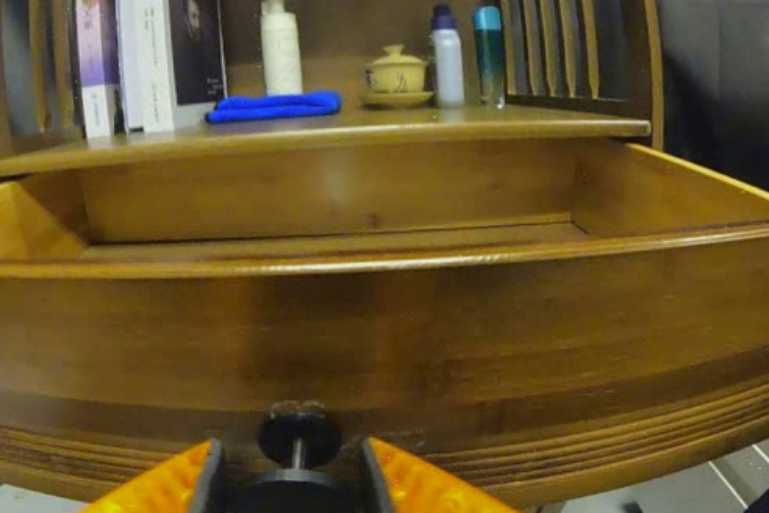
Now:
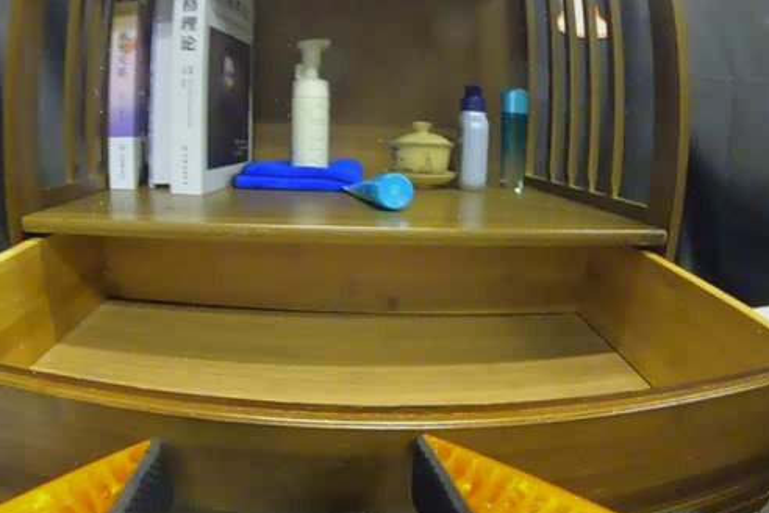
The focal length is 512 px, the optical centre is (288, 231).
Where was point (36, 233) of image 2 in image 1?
[9, 177]
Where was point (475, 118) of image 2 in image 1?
[447, 35]
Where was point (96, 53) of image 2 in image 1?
[60, 9]
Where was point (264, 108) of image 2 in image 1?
[237, 51]
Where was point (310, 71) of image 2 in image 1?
[275, 6]
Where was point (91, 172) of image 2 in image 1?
[64, 121]
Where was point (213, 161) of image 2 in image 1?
[184, 98]
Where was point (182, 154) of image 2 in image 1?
[151, 92]
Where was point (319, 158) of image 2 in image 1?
[293, 88]
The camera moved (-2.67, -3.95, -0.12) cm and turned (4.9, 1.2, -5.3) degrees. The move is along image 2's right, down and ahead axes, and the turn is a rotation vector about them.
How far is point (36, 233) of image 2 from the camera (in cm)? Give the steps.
Same point in image 1: (9, 177)
Lens distortion: too large to triangulate
Depth ≈ 37.5 cm
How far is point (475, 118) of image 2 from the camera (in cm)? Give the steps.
Same point in image 1: (447, 35)
Lens distortion: too large to triangulate
Depth ≈ 55.1 cm
